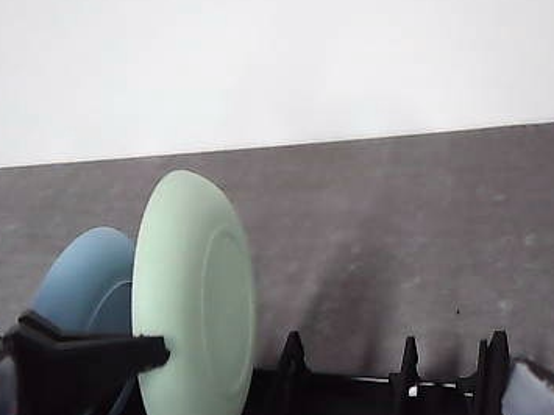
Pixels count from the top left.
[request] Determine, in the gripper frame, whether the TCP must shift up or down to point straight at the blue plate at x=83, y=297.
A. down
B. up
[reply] A. down
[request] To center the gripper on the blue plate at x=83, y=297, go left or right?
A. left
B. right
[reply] A. left
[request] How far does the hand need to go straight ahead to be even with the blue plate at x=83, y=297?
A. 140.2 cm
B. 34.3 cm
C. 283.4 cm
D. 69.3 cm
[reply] B. 34.3 cm
